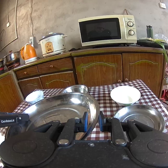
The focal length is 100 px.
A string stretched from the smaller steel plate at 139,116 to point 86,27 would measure 28.7 inches.
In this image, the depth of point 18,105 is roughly 40.5 inches.
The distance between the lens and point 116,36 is 26.1 inches.
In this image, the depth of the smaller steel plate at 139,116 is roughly 13.2 inches.
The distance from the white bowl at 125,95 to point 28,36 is 62.6 inches.
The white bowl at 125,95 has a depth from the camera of 18.7 inches.
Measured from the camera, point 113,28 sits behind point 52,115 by 17.8 inches.
